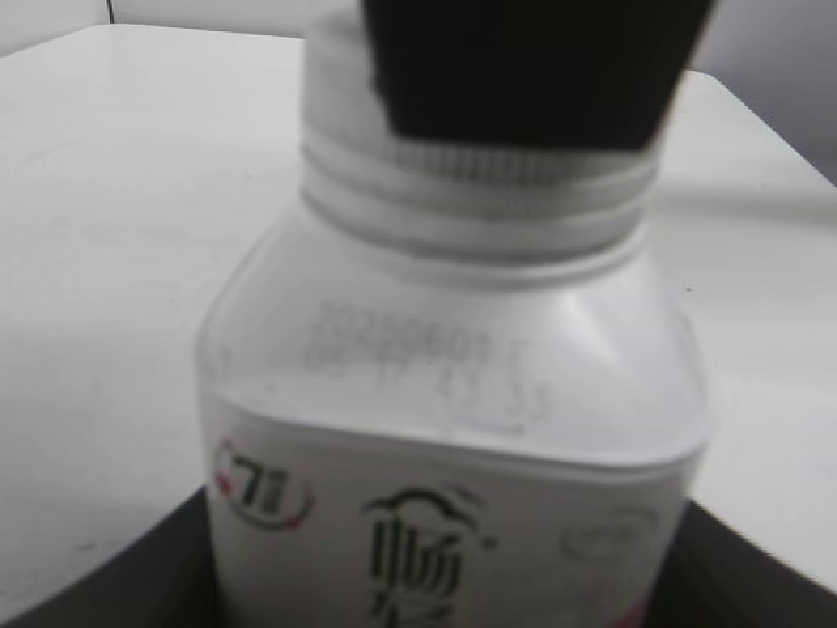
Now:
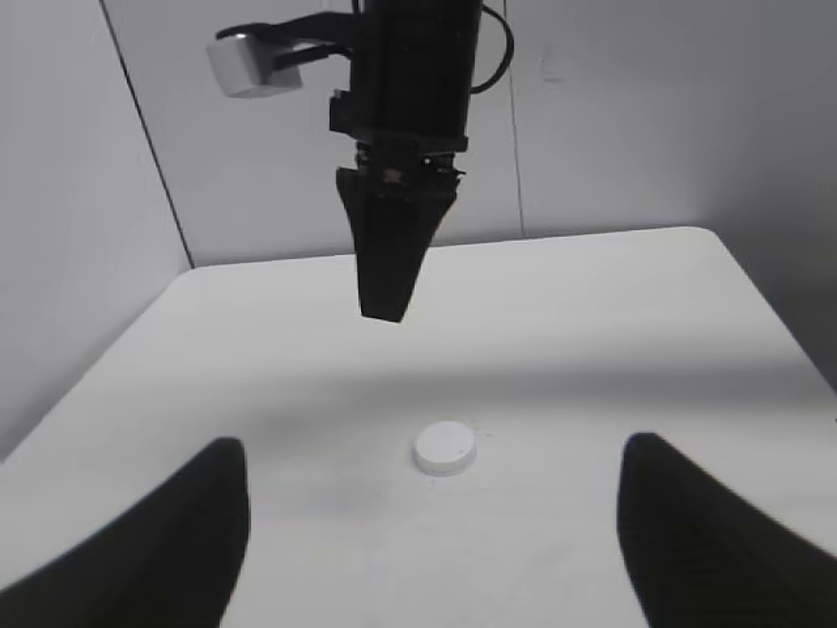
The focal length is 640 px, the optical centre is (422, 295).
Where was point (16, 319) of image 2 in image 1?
out of view
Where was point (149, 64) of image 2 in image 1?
out of view
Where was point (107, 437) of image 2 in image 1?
out of view
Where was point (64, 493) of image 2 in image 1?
out of view
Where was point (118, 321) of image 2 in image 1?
out of view
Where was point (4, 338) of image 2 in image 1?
out of view
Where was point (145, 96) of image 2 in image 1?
out of view
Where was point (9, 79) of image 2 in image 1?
out of view
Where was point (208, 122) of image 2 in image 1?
out of view
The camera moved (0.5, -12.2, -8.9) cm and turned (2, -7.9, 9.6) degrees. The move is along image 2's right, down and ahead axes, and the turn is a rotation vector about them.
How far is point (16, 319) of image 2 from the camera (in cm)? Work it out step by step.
In image 1: out of view, so can't triangulate
Depth ≈ 55.2 cm
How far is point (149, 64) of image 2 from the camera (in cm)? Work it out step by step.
In image 1: out of view, so can't triangulate
Depth ≈ 69.7 cm
